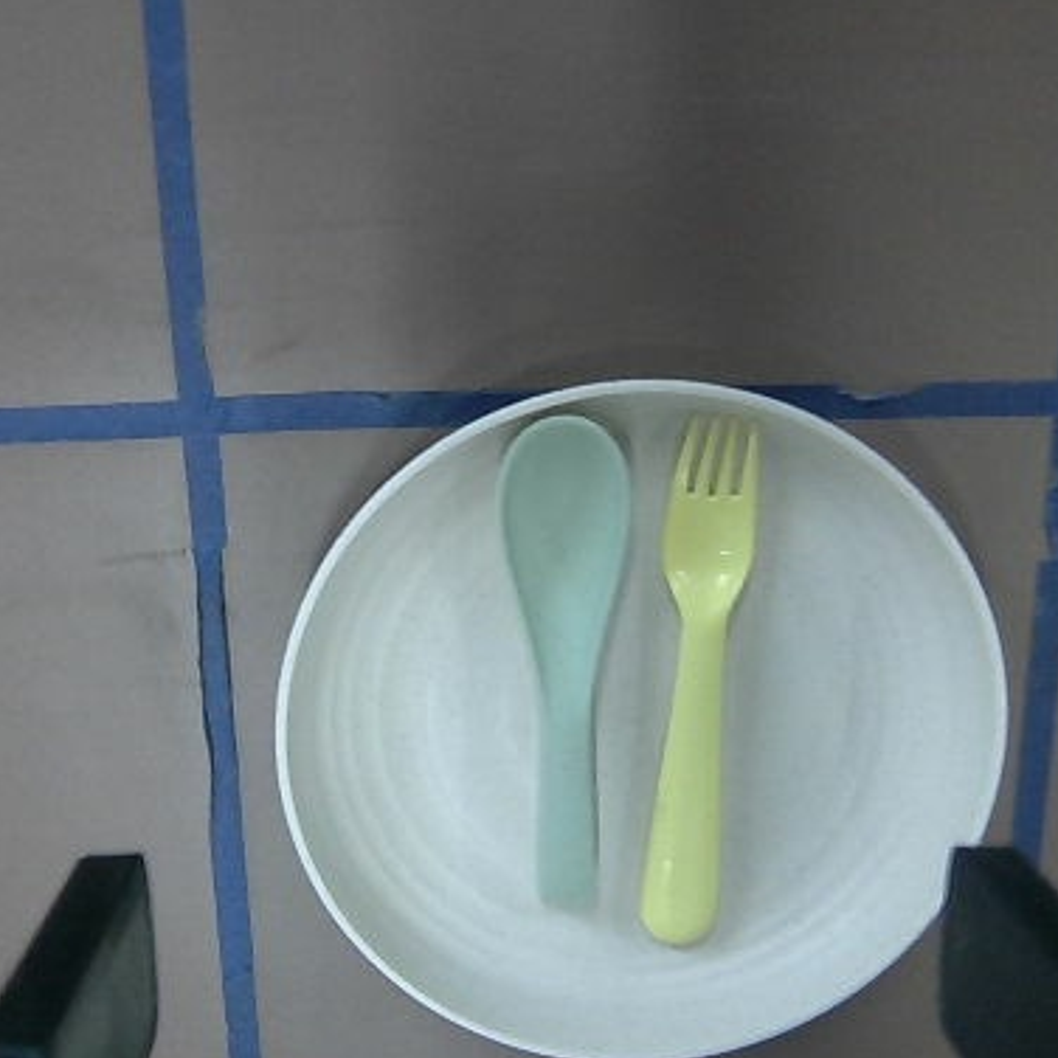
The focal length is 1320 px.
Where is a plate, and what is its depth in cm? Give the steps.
Location: (862, 710)
Opposite edges: (277, 721), (1005, 721)
Apparent span = 1005 - 277 = 728 px
True span ≈ 19.9 cm
Distance from the camera = focal length · true span / apparent span = 1320 · 19.9 / 728 = 36.1 cm
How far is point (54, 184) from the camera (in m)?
0.341
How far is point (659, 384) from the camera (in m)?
0.333
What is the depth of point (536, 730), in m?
0.385
